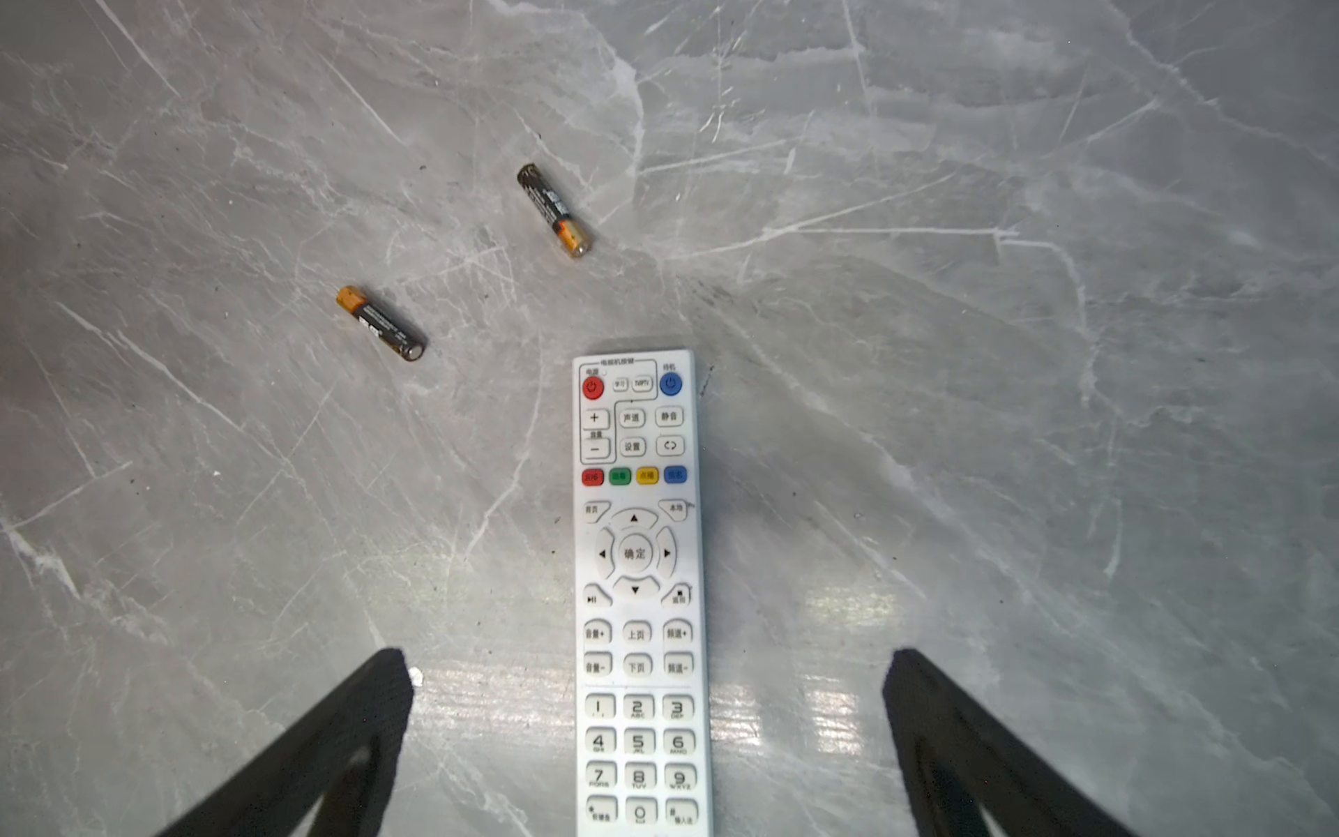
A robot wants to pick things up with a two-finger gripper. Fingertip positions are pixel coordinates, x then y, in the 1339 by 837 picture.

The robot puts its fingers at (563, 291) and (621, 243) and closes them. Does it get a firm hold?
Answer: No

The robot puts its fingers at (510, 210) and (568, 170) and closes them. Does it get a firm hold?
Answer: Yes

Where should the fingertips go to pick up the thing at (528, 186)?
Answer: [[527, 238], [585, 191]]

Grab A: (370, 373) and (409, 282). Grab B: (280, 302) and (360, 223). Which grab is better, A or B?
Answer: A

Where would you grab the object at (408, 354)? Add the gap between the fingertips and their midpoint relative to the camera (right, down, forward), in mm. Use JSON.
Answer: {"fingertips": [[365, 355], [407, 294]], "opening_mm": 32, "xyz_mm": [-120, -34, 212]}

